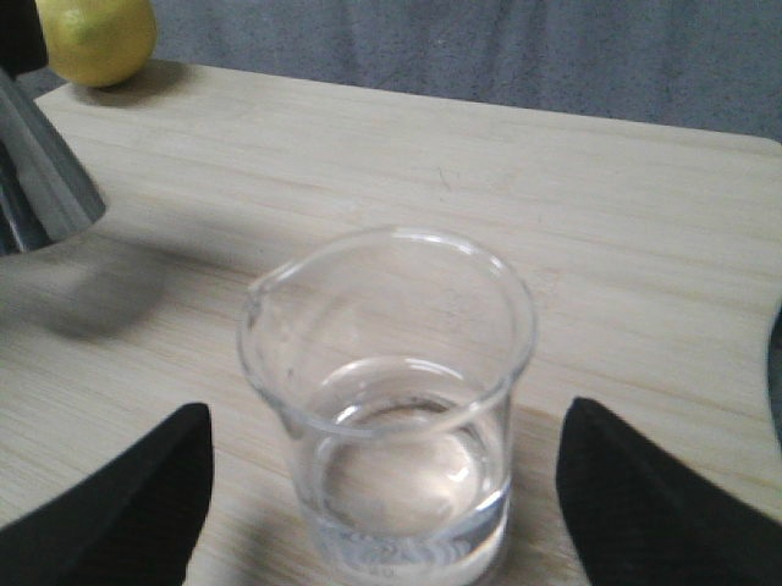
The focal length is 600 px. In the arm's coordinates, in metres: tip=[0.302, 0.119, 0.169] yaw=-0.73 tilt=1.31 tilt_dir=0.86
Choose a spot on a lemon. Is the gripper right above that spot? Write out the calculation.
Lemon: pixel (99, 39)
Spot straight below the gripper: (408, 504)
Offset right in the image ≈ -0.142 m
Offset up in the image ≈ 0.242 m
Image right, in the arm's axes = (cos(yaw), sin(yaw)) = (cos(-0.73), sin(-0.73)) = (0.745, -0.667)
Image up, in the arm's axes = (-sin(yaw), cos(yaw)) = (0.667, 0.745)
Move = offset right × image right + offset up × image up = -0.142 × (0.745, -0.667) + 0.242 × (0.667, 0.745) = (0.056, 0.275) m
Target = tip + move = (0.302, 0.119) + (0.056, 0.275) = (0.358, 0.394) m
Length of the move = √(0.056² + 0.275²) = 0.281 m
Lined up (within 0.02 m)? 0.281 ≥ 0.02, so no
